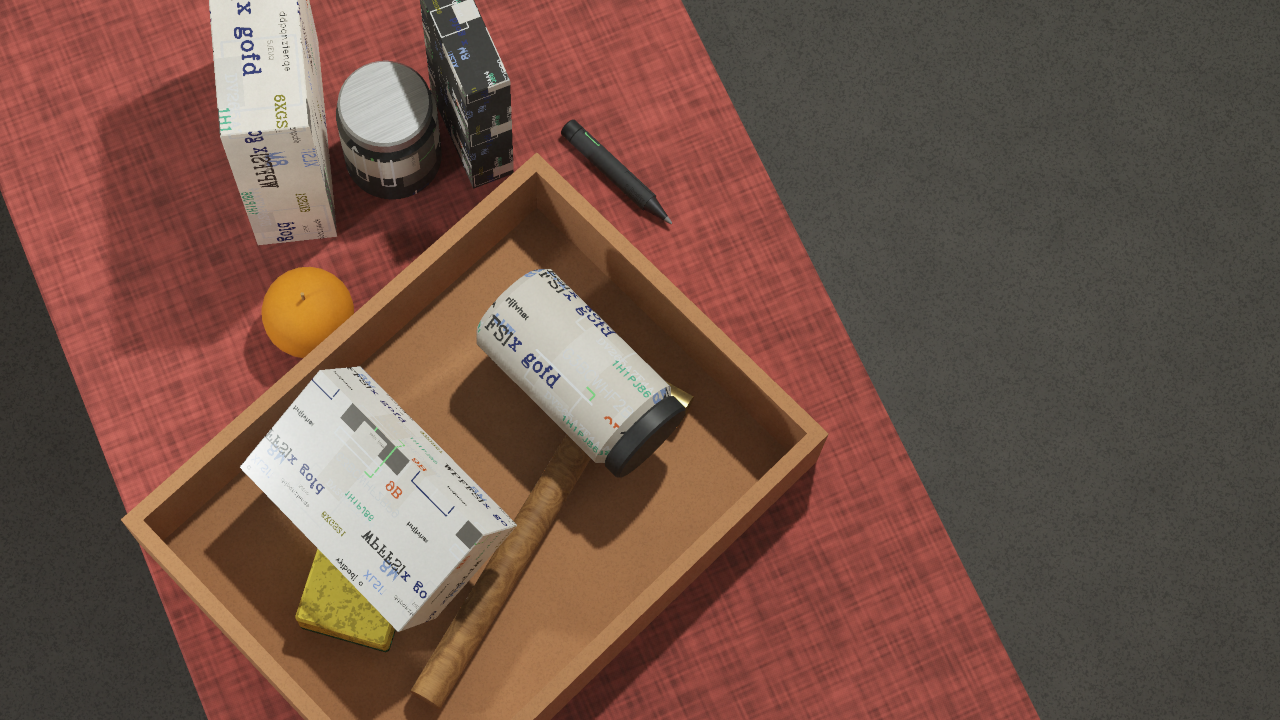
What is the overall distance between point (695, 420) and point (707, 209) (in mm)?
171

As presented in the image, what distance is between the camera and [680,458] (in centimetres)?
165.6

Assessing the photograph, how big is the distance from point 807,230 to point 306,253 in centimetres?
80.0

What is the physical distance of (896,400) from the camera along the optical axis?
2314 mm

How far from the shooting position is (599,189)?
1.722 m

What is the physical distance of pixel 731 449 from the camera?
1.660 metres

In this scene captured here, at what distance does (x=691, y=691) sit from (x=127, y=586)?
0.825 metres

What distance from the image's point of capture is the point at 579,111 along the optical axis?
1742 mm

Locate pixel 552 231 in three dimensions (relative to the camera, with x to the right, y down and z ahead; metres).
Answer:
(-0.067, -0.098, 1.707)

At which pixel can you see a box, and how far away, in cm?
(377, 496), 152.7 cm

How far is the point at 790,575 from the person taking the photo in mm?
1635

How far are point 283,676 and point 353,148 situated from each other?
0.388m

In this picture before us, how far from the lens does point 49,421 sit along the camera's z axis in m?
2.272

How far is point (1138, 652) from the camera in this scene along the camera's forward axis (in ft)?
7.359

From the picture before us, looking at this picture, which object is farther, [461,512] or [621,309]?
[621,309]

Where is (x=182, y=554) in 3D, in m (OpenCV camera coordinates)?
(-0.332, 0.141, 1.619)

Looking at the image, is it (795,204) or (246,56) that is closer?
(246,56)

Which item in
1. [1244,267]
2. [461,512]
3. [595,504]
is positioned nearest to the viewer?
[461,512]
